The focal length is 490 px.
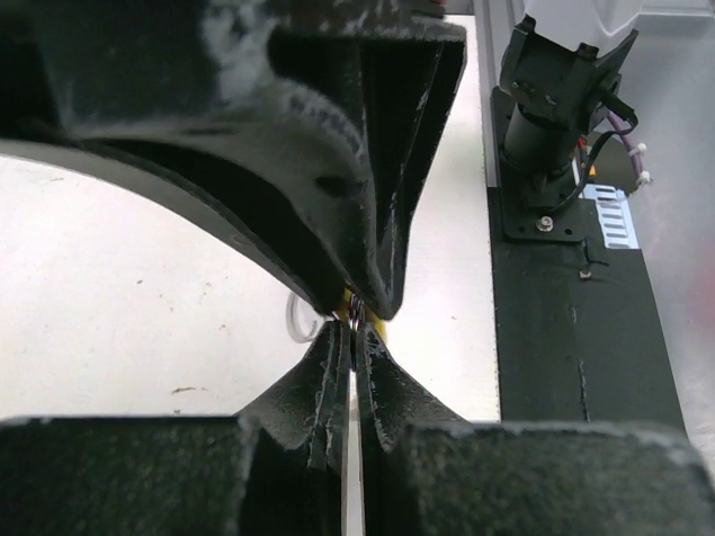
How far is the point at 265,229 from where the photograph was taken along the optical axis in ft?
0.323

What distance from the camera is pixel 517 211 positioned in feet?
1.417

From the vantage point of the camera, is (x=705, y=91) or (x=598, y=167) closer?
(x=598, y=167)

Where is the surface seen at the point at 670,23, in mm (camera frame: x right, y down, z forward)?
(382, -298, 589)

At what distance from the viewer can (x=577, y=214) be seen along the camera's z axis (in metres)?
0.431

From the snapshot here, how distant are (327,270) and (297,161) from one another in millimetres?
48

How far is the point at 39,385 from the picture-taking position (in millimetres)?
364

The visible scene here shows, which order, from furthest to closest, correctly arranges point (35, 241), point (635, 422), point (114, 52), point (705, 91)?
point (705, 91) → point (35, 241) → point (635, 422) → point (114, 52)

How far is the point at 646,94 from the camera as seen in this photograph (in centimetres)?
52.4

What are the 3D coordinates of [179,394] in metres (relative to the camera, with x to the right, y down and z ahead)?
(-0.131, 0.093, 0.358)

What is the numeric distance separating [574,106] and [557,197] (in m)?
0.103

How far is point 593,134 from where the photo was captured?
441 mm

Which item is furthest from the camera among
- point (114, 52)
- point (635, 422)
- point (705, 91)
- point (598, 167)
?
point (705, 91)

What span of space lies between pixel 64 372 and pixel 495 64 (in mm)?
518

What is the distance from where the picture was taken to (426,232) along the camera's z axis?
431mm

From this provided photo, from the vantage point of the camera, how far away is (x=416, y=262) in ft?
1.357

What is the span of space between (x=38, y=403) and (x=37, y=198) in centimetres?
20.8

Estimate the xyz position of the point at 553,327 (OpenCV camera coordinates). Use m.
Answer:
(0.153, 0.046, 0.381)

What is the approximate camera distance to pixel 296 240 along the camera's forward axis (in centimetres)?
10.4

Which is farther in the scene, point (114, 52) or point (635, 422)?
point (635, 422)

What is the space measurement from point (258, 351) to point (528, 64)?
11.46 inches

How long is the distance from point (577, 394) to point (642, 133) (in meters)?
0.298

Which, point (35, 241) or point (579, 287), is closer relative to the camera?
point (579, 287)
